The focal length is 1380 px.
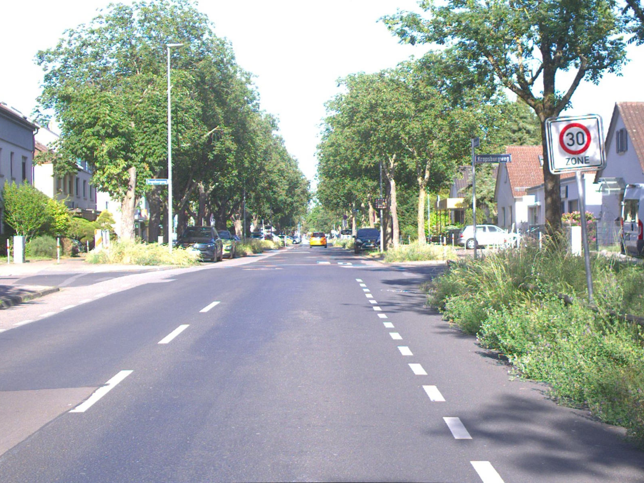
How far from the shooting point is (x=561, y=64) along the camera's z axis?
1157 inches

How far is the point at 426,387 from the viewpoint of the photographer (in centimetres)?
1287

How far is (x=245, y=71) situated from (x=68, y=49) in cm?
931

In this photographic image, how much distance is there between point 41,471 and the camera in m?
8.49

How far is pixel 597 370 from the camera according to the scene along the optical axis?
443 inches

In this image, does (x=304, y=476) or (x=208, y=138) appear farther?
(x=208, y=138)

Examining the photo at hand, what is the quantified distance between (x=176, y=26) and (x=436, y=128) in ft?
50.0

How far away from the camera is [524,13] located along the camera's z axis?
27.8 meters

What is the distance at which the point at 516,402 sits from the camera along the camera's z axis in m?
11.8

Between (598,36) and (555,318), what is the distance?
51.2 ft

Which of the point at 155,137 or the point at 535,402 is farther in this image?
the point at 155,137

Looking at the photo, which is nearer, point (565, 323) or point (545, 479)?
point (545, 479)

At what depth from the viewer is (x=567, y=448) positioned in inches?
374

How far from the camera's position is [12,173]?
6806 centimetres

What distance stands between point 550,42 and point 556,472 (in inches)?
926

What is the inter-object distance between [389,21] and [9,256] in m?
29.0

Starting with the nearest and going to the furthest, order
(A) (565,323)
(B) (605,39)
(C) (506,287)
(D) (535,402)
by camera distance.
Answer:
(D) (535,402)
(A) (565,323)
(C) (506,287)
(B) (605,39)

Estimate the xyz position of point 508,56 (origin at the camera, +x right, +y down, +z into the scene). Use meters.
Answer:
(4.25, -4.19, 31.40)

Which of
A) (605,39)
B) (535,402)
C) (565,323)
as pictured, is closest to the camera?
(535,402)

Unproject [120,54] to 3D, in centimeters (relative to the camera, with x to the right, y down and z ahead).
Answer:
(-918, -843, 6276)

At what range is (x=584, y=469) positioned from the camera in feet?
28.4

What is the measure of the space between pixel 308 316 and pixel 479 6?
946 cm

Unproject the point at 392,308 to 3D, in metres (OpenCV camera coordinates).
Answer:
(1.23, 1.18, 24.18)
